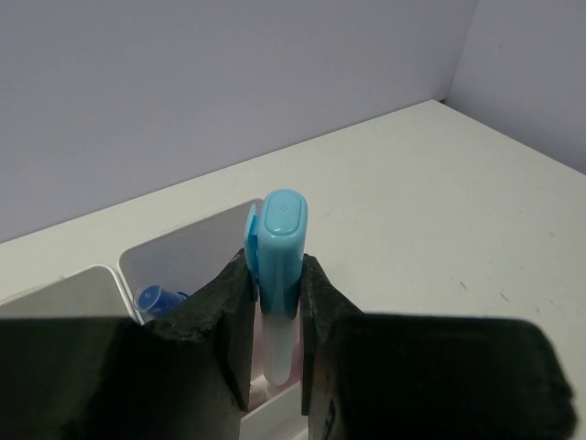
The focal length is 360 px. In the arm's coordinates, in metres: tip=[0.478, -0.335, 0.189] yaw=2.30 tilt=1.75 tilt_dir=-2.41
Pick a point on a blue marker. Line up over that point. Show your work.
Blue marker: pixel (276, 233)
Where the gripper would land: (279, 423)
Gap right in the image ~ 0.001 m
Gap up in the image ~ -0.023 m, ignoring height (the point only appears above the landing spot because of the viewpoint)
Image right, in the arm's axes = (cos(yaw), sin(yaw)) = (cos(2.30), sin(2.30)) = (-0.666, 0.746)
Image up, in the arm's axes = (-sin(yaw), cos(yaw)) = (-0.746, -0.666)
Move = gap right * image right + gap up * image up = 0.001 * (-0.666, 0.746) + (-0.023) * (-0.746, -0.666) = (0.016, 0.016) m
New position = tip + move = (0.478, -0.335) + (0.016, 0.016) = (0.494, -0.319) m
Distance to move = sqrt(0.016**2 + 0.016**2) = 0.023 m
Lined up before the move (within 0.02 m)? 0.023 >= 0.02, so no
